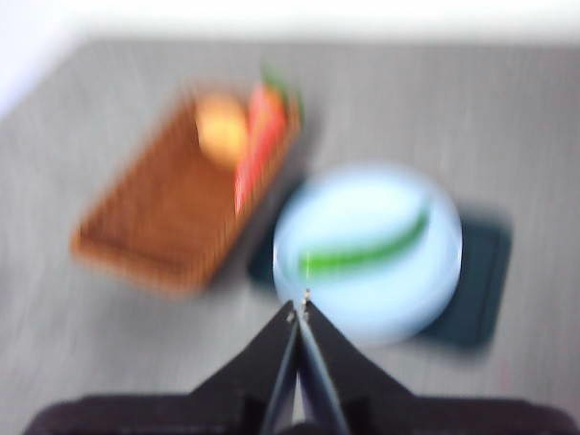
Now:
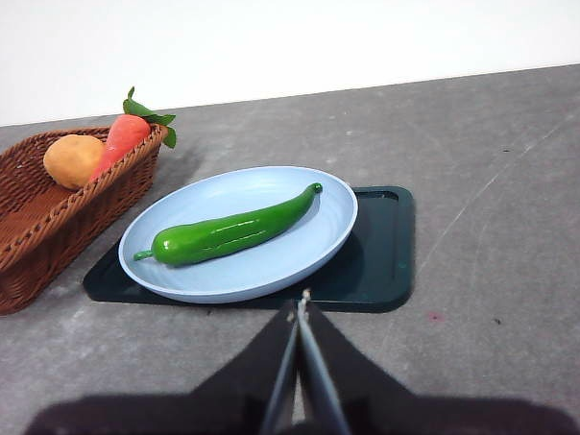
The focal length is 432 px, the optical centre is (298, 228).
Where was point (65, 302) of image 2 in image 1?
[234, 287]
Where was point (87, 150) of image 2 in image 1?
[233, 142]
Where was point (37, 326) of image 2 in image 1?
[219, 307]
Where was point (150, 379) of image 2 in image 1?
hidden
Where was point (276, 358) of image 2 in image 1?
on the gripper
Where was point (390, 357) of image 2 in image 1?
[467, 395]
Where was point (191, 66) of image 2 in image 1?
[310, 0]
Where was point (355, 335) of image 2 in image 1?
[444, 370]
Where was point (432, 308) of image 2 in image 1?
[506, 359]
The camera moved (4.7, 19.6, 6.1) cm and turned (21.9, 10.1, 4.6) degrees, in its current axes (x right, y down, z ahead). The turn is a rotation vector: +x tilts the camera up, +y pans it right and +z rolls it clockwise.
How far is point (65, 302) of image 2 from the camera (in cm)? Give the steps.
Match in image 1: (234, 287)
Lens distortion: small
With the camera's turn undone = (234, 287) rotated by (-21.9, -10.1, -4.6) degrees = (150, 492)
Disparity in y = 492 - 302 = 190 px
Pixels from centre = 492 - 228 = 264 px
Depth = (focal length × move down - pixels from centre × move ahead) / disparity = (432 × 19.6 - 264 × 6.1) / 190 = (8467.2 - 1610.4) / 190 = 6856.8 / 190 = 36.1 cm
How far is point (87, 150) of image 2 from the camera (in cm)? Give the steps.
Match in image 1: (233, 142)
Lens distortion: small
With the camera's turn undone = (233, 142) rotated by (-21.9, -10.1, -4.6) degrees = (151, 318)
Disparity in y = 318 - 150 = 168 px
Pixels from centre = 318 - 228 = 90 px
Depth = (focal length × move down - pixels from centre × move ahead) / disparity = (432 × 19.6 - 90 × 6.1) / 168 = (8467.2 - 549) / 168 = 7918.2 / 168 = 47.1 cm
